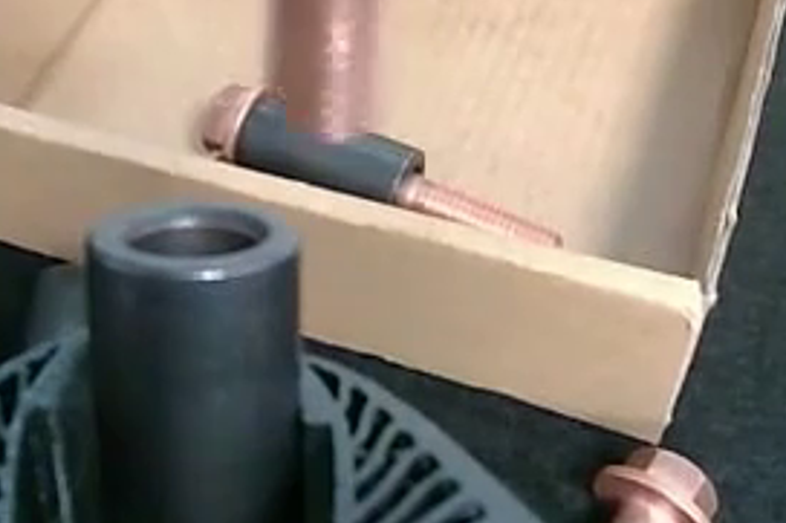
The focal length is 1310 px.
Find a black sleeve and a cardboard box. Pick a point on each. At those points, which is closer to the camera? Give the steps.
Black sleeve: pixel (192, 455), depth ≈ 11.5 cm
Cardboard box: pixel (41, 180), depth ≈ 24.0 cm
Depths: 11.5 < 24.0
Closer: black sleeve
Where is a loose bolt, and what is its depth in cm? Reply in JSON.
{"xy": [645, 515], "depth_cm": 21.4}
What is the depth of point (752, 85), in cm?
24.4
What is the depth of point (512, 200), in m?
0.261
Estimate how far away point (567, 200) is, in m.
0.260
